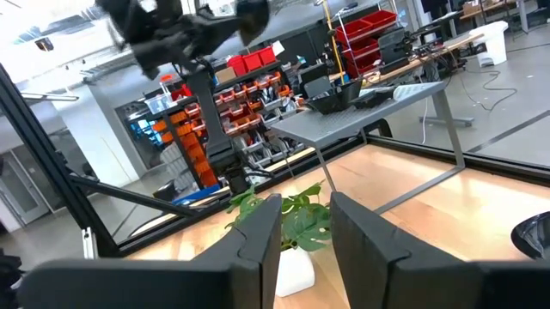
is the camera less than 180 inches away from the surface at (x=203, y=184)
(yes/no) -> Yes.
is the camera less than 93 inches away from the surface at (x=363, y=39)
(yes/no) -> No.
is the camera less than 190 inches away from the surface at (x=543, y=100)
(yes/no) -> Yes.
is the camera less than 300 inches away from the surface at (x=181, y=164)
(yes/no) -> Yes.
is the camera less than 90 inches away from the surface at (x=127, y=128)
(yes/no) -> No.
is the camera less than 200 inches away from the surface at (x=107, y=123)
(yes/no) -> Yes.
